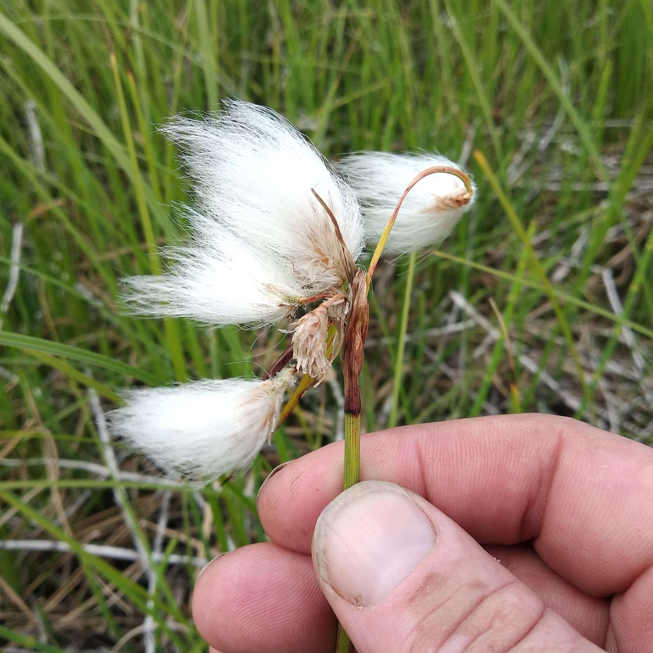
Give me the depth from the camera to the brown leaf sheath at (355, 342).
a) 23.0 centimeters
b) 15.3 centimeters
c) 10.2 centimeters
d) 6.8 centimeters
c)

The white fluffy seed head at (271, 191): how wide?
1.6 centimeters.

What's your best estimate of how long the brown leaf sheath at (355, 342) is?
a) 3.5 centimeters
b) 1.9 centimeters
b)

